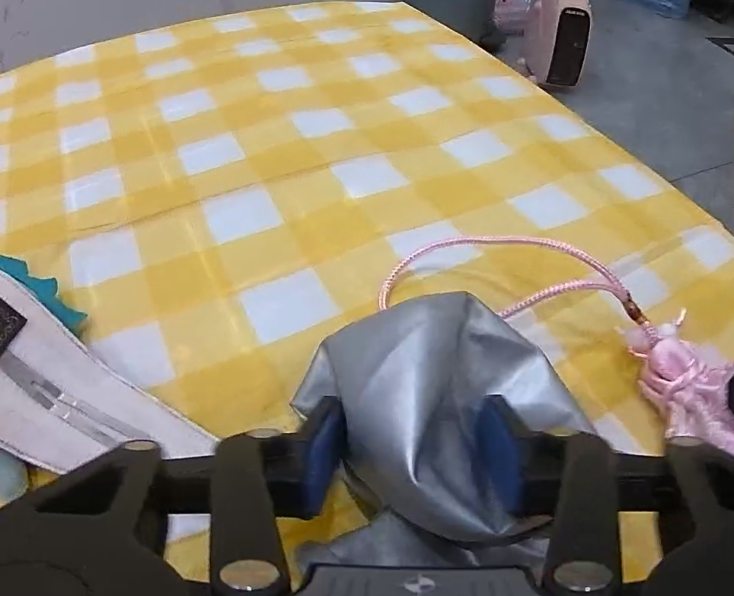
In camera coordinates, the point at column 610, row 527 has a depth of 7cm.
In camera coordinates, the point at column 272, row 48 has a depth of 35cm.
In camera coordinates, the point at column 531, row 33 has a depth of 119cm.
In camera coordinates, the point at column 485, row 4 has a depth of 122cm.
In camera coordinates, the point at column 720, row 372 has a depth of 15cm.
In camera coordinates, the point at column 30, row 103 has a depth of 30cm.
